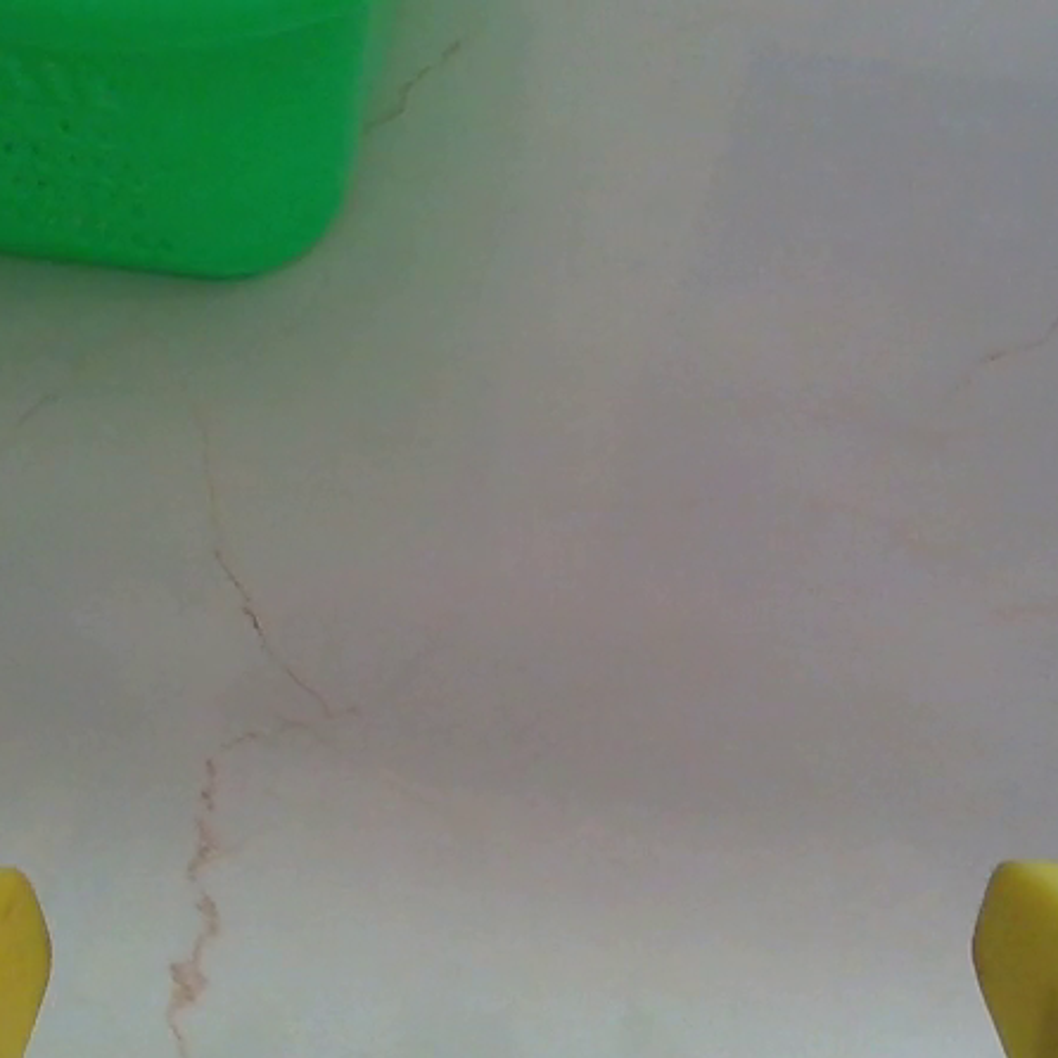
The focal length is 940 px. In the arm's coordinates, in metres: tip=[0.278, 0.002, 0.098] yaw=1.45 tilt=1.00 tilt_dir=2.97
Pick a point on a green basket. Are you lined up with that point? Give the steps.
Green basket: pixel (39, 119)
Spot straight below the gripper: (472, 1010)
Offset right in the image ≈ -0.088 m
Offset up in the image ≈ 0.149 m
Image right, in the arm's axes = (cos(yaw), sin(yaw)) = (cos(1.45), sin(1.45)) = (0.121, 0.993)
Image up, in the arm's axes = (-sin(yaw), cos(yaw)) = (-0.993, 0.121)
Move = offset right * image right + offset up * image up = -0.088 * (0.121, 0.993) + 0.149 * (-0.993, 0.121) = (-0.159, -0.069) m
Goal = tip + move = (0.278, 0.002) + (-0.159, -0.069) = (0.119, -0.067) m
Length of the move = sqrt((-0.159)^2 + (-0.069)^2) = 0.173 m
Lined up (within 0.02 m)? 0.173 >= 0.02, so no
